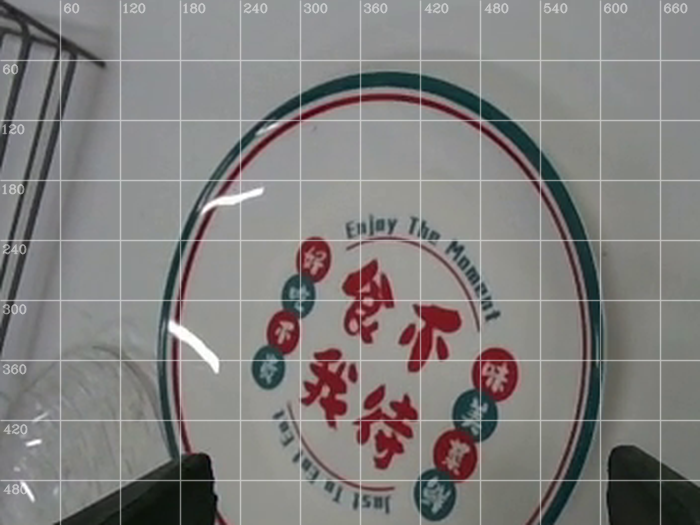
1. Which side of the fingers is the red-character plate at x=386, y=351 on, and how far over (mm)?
left: 13mm
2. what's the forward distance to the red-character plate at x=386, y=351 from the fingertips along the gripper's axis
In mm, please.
~115mm
